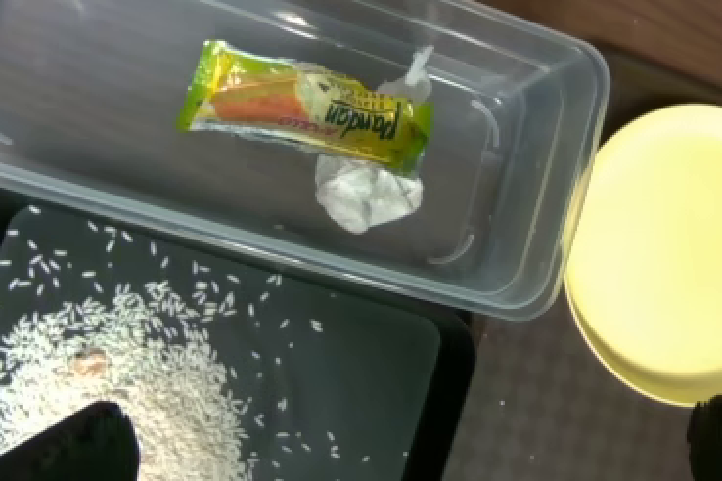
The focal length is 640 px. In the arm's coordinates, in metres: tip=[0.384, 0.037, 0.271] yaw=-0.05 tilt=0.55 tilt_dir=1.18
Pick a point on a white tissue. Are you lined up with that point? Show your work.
White tissue: at (366, 196)
Going straight down, the gripper lands at: (308, 296)
Offset right in the image ~ 0.028 m
Offset up in the image ~ 0.055 m
Image right, in the arm's axes = (cos(yaw), sin(yaw)) = (cos(-0.05), sin(-0.05)) = (0.999, -0.050)
Image up, in the arm's axes = (-sin(yaw), cos(yaw)) = (0.050, 0.999)
Move = offset right * image right + offset up * image up = 0.028 * (0.999, -0.050) + 0.055 * (0.050, 0.999) = (0.031, 0.054) m
New position = tip + move = (0.384, 0.037) + (0.031, 0.054) = (0.415, 0.091) m
Length of the move = sqrt(0.031**2 + 0.054**2) = 0.062 m
Lined up (within 0.02 m)? 0.062 >= 0.02, so no
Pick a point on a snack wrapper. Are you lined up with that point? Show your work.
Snack wrapper: at (282, 100)
Going straight down, the gripper lands at: (308, 296)
Offset right in the image ~ -0.017 m
Offset up in the image ~ 0.106 m
Image right, in the arm's axes = (cos(yaw), sin(yaw)) = (cos(-0.05), sin(-0.05)) = (0.999, -0.050)
Image up, in the arm's axes = (-sin(yaw), cos(yaw)) = (0.050, 0.999)
Move = offset right * image right + offset up * image up = -0.017 * (0.999, -0.050) + 0.106 * (0.050, 0.999) = (-0.012, 0.107) m
New position = tip + move = (0.384, 0.037) + (-0.012, 0.107) = (0.372, 0.144) m
Length of the move = sqrt((-0.012)**2 + 0.107**2) = 0.108 m
Lined up (within 0.02 m)? 0.108 >= 0.02, so no
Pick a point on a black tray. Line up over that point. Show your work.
Black tray: at (374, 374)
Going straight down, the gripper lands at: (308, 296)
Offset right in the image ~ 0.039 m
Offset up in the image ~ -0.046 m
Image right, in the arm's axes = (cos(yaw), sin(yaw)) = (cos(-0.05), sin(-0.05)) = (0.999, -0.050)
Image up, in the arm's axes = (-sin(yaw), cos(yaw)) = (0.050, 0.999)
Move = offset right * image right + offset up * image up = 0.039 * (0.999, -0.050) + (-0.046) * (0.050, 0.999) = (0.037, -0.048) m
New position = tip + move = (0.384, 0.037) + (0.037, -0.048) = (0.421, -0.011) m
Length of the move = sqrt(0.037**2 + (-0.048)**2) = 0.061 m
Already lined up (within 0.02 m)? 0.061 >= 0.02, so no
